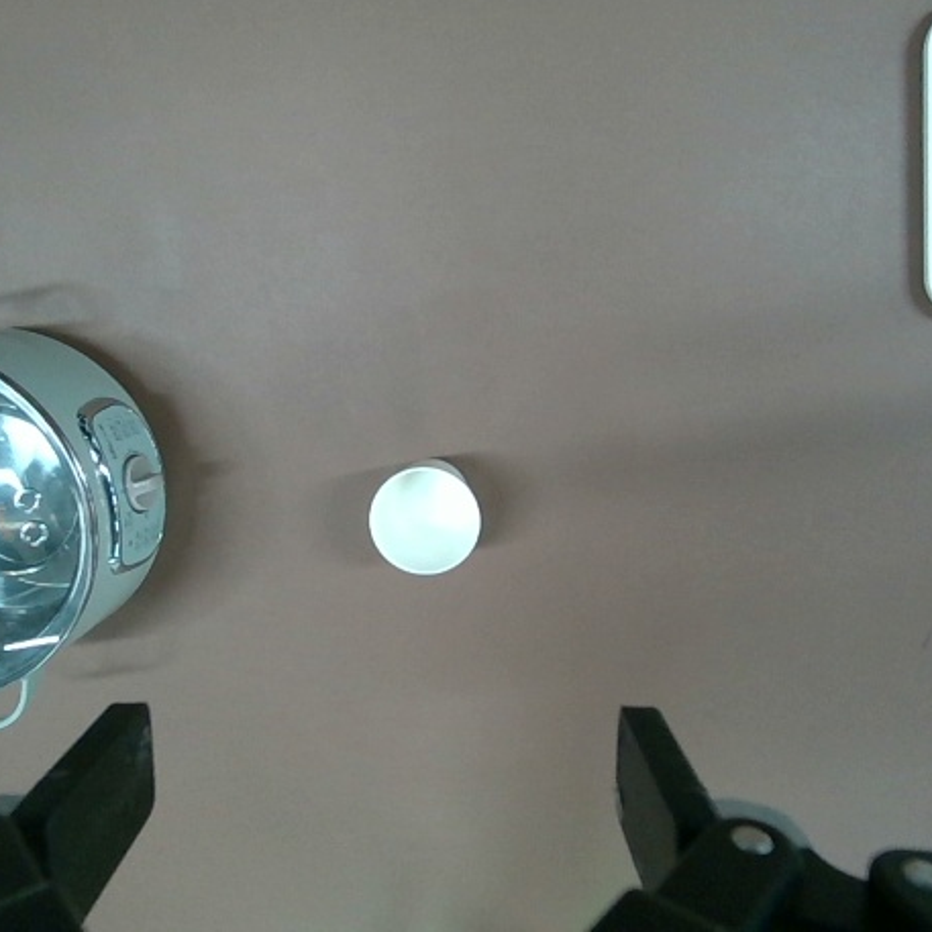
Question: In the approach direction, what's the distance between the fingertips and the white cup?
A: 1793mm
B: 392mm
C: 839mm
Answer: B

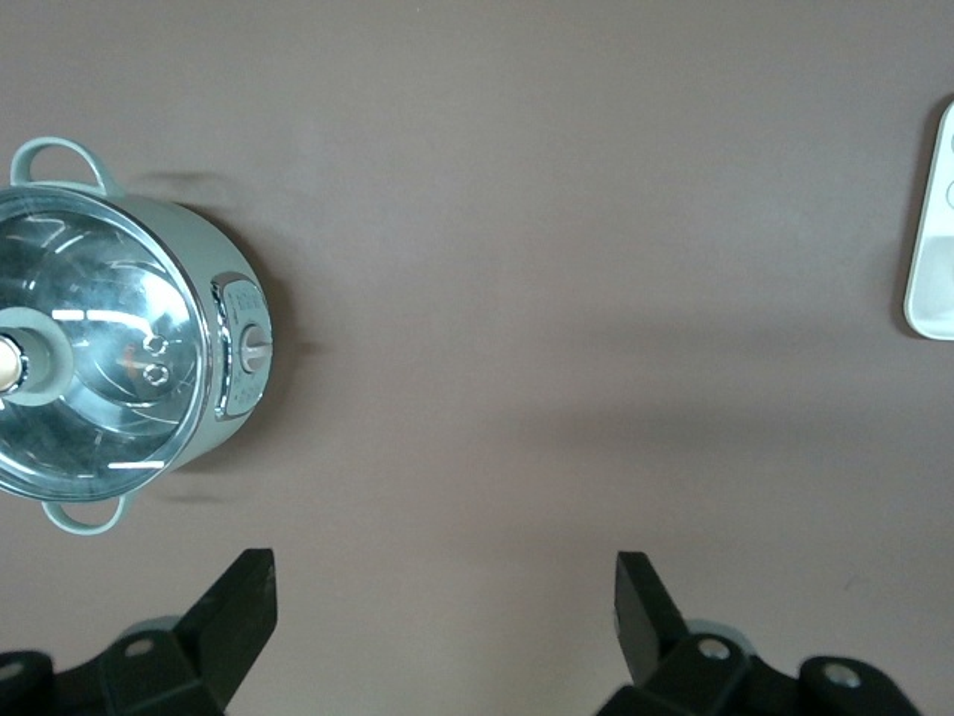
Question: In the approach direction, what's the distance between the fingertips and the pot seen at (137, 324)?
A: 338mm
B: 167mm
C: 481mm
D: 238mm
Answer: A

